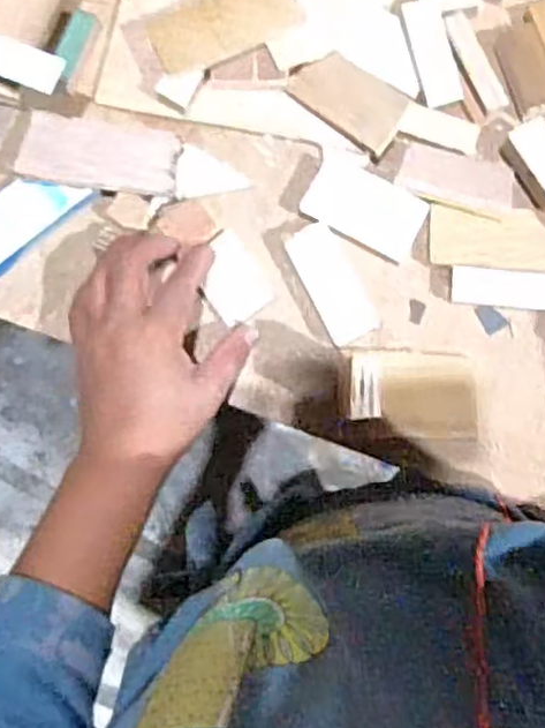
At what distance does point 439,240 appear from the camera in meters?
0.472

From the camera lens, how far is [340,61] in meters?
0.471

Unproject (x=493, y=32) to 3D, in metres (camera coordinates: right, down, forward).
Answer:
(0.163, -0.244, 0.490)

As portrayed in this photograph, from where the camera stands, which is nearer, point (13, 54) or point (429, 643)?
point (429, 643)

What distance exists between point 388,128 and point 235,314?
6.43 inches

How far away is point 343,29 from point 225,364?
25.2 cm

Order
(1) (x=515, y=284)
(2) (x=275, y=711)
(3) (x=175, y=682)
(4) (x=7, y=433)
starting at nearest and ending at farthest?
(2) (x=275, y=711)
(3) (x=175, y=682)
(1) (x=515, y=284)
(4) (x=7, y=433)

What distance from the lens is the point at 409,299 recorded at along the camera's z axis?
482mm

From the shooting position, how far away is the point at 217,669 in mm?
274

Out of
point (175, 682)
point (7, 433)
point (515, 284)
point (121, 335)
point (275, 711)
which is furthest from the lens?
point (7, 433)

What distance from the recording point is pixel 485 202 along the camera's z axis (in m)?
0.474

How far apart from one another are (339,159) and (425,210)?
7.2cm

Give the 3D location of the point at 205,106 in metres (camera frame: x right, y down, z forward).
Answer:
(-0.047, -0.181, 0.483)

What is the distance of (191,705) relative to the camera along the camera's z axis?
26.4 cm

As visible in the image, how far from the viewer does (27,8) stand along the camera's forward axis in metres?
0.469

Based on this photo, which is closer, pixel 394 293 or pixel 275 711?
pixel 275 711

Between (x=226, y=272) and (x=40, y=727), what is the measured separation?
0.267 metres

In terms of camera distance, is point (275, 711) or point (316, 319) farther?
point (316, 319)

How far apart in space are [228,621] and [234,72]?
35.2 centimetres

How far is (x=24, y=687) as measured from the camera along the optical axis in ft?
1.207

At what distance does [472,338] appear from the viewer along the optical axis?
0.478 m

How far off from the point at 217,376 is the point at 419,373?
0.444 ft

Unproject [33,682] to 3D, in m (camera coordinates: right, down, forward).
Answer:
(-0.113, 0.149, 0.370)
